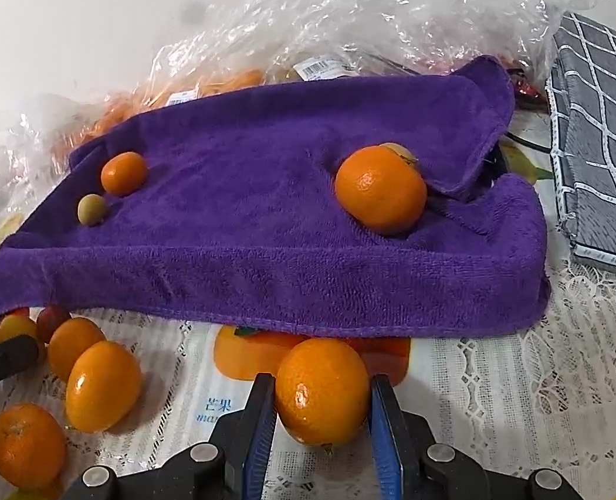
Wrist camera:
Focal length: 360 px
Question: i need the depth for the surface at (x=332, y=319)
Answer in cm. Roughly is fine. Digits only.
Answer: 13

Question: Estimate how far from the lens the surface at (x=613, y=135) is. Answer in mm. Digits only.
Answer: 178

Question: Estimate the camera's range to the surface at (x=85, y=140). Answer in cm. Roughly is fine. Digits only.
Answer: 37

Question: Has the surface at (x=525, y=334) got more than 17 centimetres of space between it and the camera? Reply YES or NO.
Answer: NO

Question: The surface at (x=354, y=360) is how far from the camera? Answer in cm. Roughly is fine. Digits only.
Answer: 11

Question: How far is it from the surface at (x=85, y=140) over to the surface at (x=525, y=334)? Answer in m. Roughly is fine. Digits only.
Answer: 0.47

